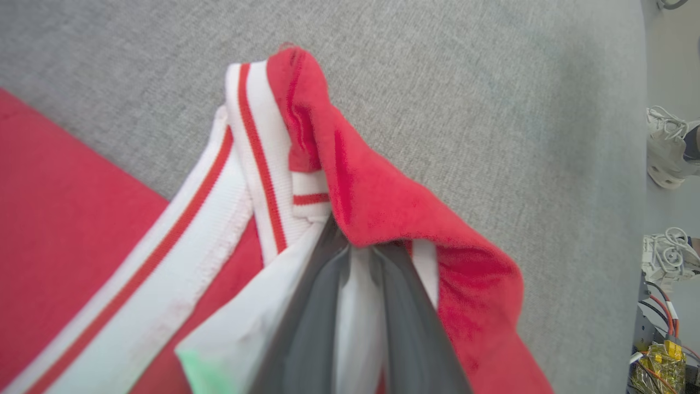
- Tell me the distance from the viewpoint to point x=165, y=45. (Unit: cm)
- 8.7 centimeters.
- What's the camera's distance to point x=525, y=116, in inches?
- Its depth is about 5.3 inches.
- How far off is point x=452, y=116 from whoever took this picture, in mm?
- 118 millimeters or so.
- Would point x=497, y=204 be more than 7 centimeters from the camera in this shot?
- yes
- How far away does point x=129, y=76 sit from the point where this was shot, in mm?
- That's 81 millimeters.
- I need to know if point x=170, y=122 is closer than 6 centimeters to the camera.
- no
